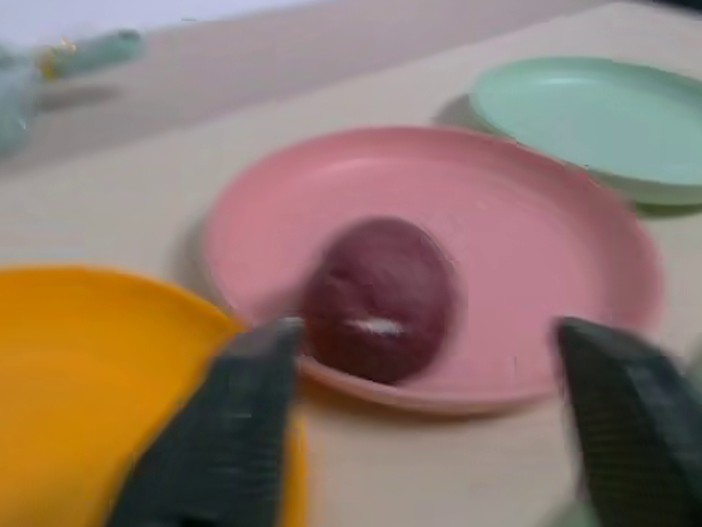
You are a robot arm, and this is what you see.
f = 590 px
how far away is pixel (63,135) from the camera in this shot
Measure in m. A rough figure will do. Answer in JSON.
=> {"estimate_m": 0.38}
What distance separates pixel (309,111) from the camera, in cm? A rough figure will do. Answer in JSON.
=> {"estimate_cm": 42}
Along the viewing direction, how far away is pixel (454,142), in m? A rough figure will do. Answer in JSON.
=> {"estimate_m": 0.34}
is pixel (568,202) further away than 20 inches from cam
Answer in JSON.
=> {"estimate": false}
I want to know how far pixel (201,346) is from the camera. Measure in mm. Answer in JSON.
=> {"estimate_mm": 218}
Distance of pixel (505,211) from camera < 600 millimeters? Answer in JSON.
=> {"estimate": true}
